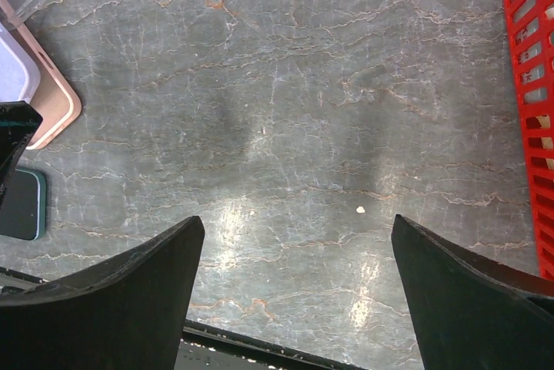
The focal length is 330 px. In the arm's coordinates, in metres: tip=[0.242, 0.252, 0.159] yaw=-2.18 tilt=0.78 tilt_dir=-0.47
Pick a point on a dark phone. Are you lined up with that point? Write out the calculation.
Dark phone: pixel (20, 223)
Going straight down, the gripper lands at: (321, 187)
Offset right in the picture ≈ -0.301 m
Offset up in the picture ≈ -0.037 m
Picture right, in the arm's axes = (cos(yaw), sin(yaw)) = (cos(-2.18), sin(-2.18)) = (-0.572, -0.820)
Picture up, in the arm's axes = (-sin(yaw), cos(yaw)) = (0.820, -0.572)
Move = offset right * picture right + offset up * picture up = -0.301 * (-0.572, -0.820) + (-0.037) * (0.820, -0.572) = (0.142, 0.268) m
Goal = tip + move = (0.242, 0.252) + (0.142, 0.268) = (0.384, 0.520) m
Length of the move = sqrt(0.142^2 + 0.268^2) = 0.303 m
Lined up (within 0.02 m)? 0.303 >= 0.02, so no
